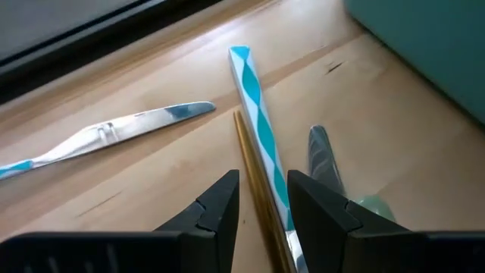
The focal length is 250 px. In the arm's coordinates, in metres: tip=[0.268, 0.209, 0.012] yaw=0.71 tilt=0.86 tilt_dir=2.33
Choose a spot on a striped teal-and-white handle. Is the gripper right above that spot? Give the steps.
Striped teal-and-white handle: at (257, 102)
Spot straight below the gripper: (266, 194)
Offset right in the image: about -0.003 m
Offset up in the image: about 0.054 m
Image right, in the arm's axes = (cos(yaw), sin(yaw)) = (cos(0.71), sin(0.71)) = (0.758, 0.652)
Image up, in the arm's axes = (-sin(yaw), cos(yaw)) = (-0.652, 0.758)
Move = offset right * image right + offset up * image up = -0.003 * (0.758, 0.652) + 0.054 * (-0.652, 0.758) = (-0.037, 0.039) m
Goal = tip + move = (0.268, 0.209) + (-0.037, 0.039) = (0.231, 0.248) m
Distance to move = sqrt((-0.037)^2 + 0.039^2) = 0.054 m
Lined up (within 0.02 m)? 0.054 >= 0.02, so no
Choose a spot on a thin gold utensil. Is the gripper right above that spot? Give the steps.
Thin gold utensil: at (254, 171)
Spot straight below the gripper: (266, 194)
Offset right in the image: about -0.006 m
Offset up in the image: about 0.013 m
Image right, in the arm's axes = (cos(yaw), sin(yaw)) = (cos(0.71), sin(0.71)) = (0.758, 0.652)
Image up, in the arm's axes = (-sin(yaw), cos(yaw)) = (-0.652, 0.758)
Move = offset right * image right + offset up * image up = -0.006 * (0.758, 0.652) + 0.013 * (-0.652, 0.758) = (-0.013, 0.006) m
Goal = tip + move = (0.268, 0.209) + (-0.013, 0.006) = (0.255, 0.215) m
Distance to move = sqrt((-0.013)^2 + 0.006^2) = 0.014 m
Lined up (within 0.02 m)? 0.014 < 0.02, so yes
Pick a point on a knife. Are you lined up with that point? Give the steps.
Knife: at (132, 129)
Spot straight below the gripper: (266, 194)
Offset right in the image: about -0.079 m
Offset up in the image: about 0.042 m
Image right, in the arm's axes = (cos(yaw), sin(yaw)) = (cos(0.71), sin(0.71)) = (0.758, 0.652)
Image up, in the arm's axes = (-sin(yaw), cos(yaw)) = (-0.652, 0.758)
Move = offset right * image right + offset up * image up = -0.079 * (0.758, 0.652) + 0.042 * (-0.652, 0.758) = (-0.087, -0.020) m
Goal = tip + move = (0.268, 0.209) + (-0.087, -0.020) = (0.181, 0.189) m
Distance to move = sqrt((-0.087)^2 + (-0.020)^2) = 0.089 m
Lined up (within 0.02 m)? 0.089 >= 0.02, so no
